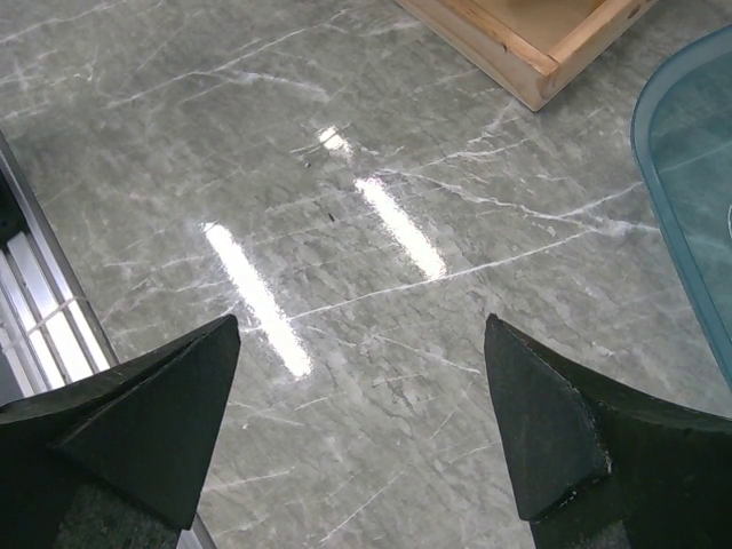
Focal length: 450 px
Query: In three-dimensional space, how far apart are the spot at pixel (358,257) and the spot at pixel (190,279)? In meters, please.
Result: ~0.165 meters
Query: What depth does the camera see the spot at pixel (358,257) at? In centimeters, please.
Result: ~40.6 centimeters
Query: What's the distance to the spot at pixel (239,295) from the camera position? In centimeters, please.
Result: ~41.7 centimeters
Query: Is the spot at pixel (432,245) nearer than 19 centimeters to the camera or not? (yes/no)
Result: no
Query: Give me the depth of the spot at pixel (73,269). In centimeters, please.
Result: ~45.3 centimeters
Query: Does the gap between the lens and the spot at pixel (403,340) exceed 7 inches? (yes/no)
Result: yes
